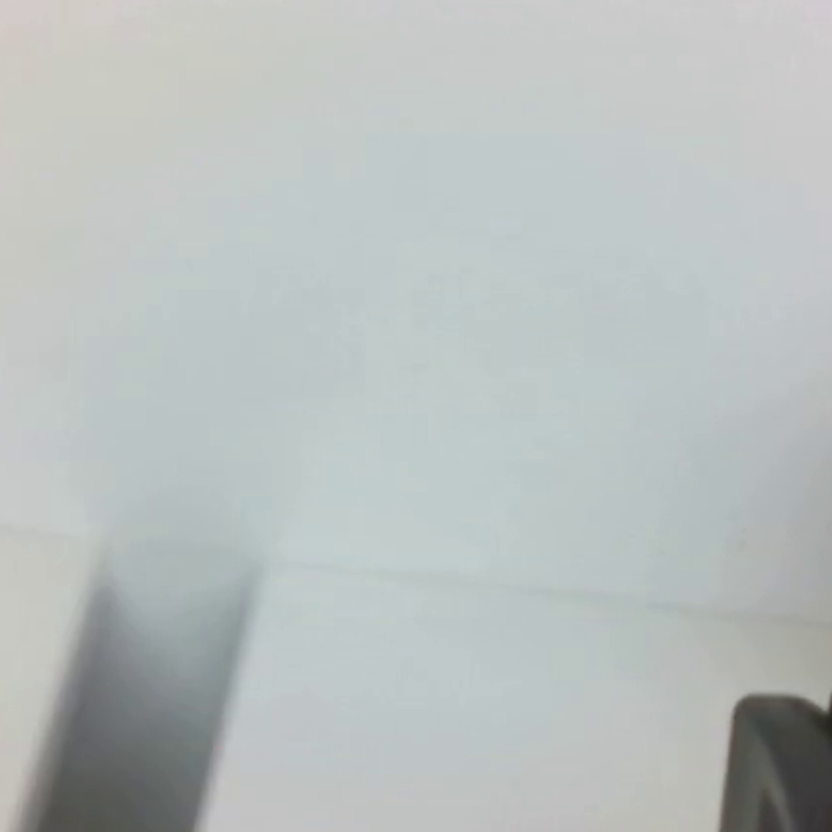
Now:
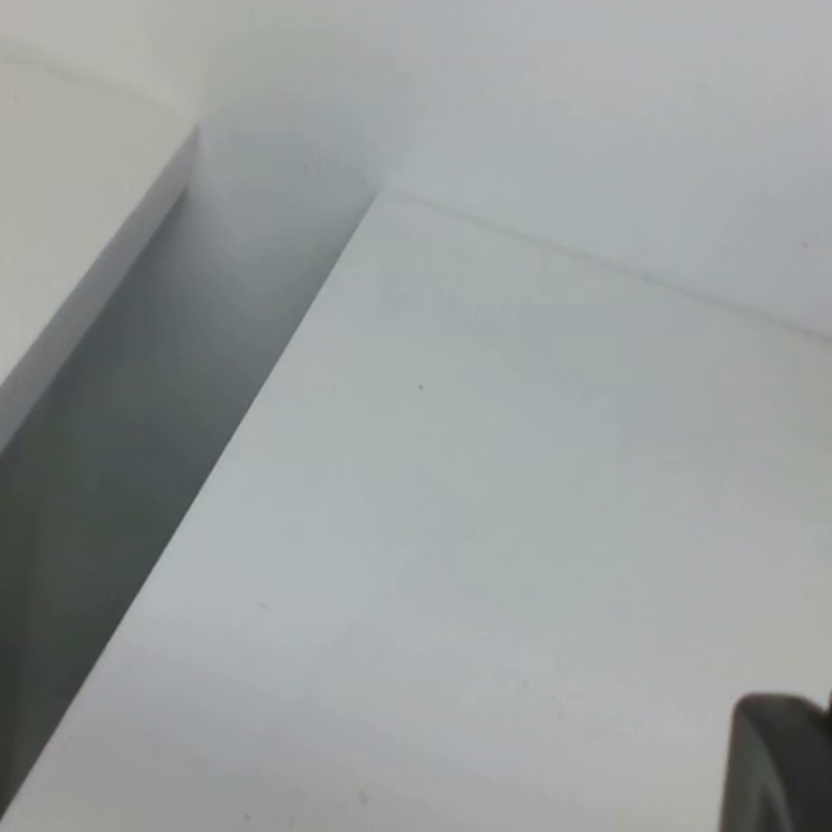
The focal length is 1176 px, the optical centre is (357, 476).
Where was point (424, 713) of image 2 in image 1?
out of view
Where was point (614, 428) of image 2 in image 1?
[462, 816]
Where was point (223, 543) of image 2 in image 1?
out of view
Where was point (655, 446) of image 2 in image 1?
[498, 824]
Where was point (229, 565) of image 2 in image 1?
out of view
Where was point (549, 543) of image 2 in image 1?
out of view
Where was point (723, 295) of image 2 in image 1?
[541, 629]
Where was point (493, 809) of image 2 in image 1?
out of view
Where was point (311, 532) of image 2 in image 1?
out of view
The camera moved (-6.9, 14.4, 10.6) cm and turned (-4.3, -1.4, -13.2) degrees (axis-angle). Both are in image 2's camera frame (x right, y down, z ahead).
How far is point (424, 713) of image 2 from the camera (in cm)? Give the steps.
Match in image 1: out of view, so can't triangulate
Estimated depth ~ 31.9 cm
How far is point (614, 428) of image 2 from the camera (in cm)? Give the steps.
Match in image 1: (462, 816)
Lens distortion: small
With the camera's turn undone = (462, 816) rotated by (4.3, 1.4, 13.2) degrees = (419, 741)
Parallax in y = 741 - 428 = 313 px
Pixels from centre = 741 - 476 = 265 px
Depth = (focal length * move down - pixels from centre * move ahead) / parallax = (1176 * 14.4 - 265 * 10.6) / 313 = (16934.4 - 2809) / 313 = 14125.4 / 313 = 45.1 cm
